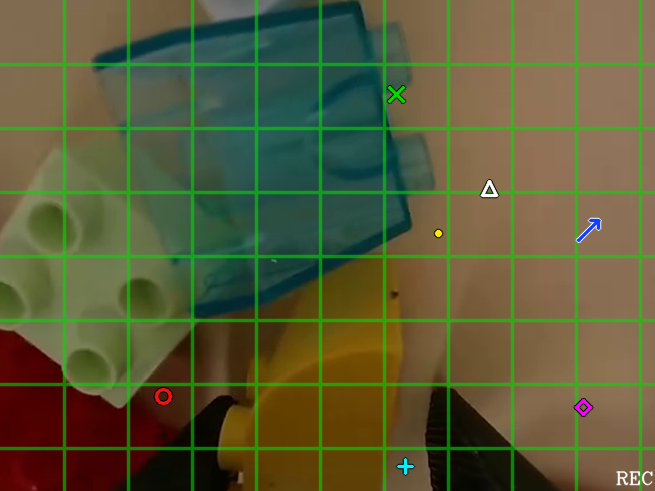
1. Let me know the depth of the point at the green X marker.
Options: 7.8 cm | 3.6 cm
7.8 cm
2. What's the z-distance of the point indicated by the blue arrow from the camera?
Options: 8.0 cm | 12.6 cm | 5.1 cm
8.0 cm
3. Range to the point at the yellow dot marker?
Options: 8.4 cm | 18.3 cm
8.4 cm
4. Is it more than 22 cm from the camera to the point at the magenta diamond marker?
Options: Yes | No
No
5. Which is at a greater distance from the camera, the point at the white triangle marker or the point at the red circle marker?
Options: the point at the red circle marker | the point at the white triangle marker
the point at the red circle marker
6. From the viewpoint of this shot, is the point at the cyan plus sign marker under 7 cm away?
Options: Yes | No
No
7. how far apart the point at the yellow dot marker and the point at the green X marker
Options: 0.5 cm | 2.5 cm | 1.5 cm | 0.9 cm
2.5 cm
